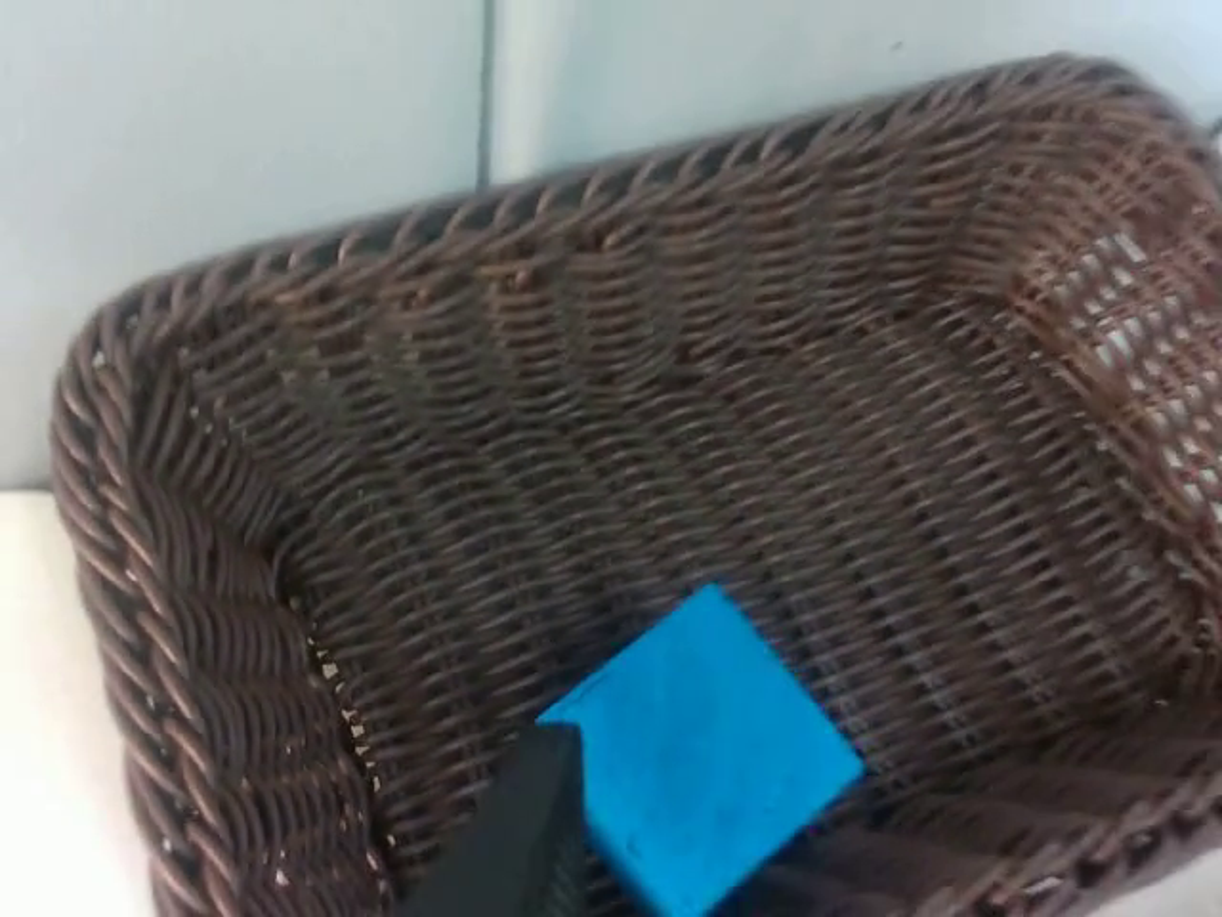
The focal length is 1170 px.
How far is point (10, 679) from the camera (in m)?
0.28
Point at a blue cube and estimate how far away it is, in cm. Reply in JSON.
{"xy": [715, 759], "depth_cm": 23.0}
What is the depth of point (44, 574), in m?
0.29
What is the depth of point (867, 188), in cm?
29.8
